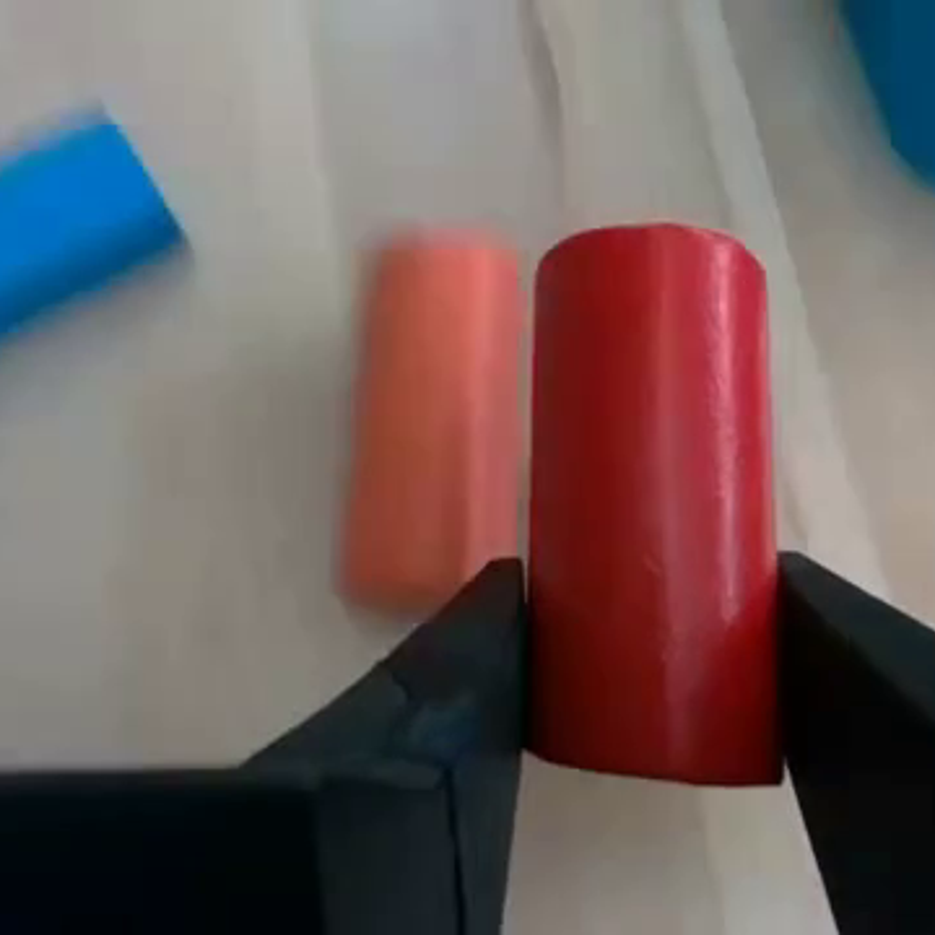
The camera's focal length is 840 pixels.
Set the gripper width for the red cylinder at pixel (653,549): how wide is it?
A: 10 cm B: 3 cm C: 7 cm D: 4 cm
B

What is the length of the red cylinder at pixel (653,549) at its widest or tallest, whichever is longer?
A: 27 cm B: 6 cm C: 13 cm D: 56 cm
B

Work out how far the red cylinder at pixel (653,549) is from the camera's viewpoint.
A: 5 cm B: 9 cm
B

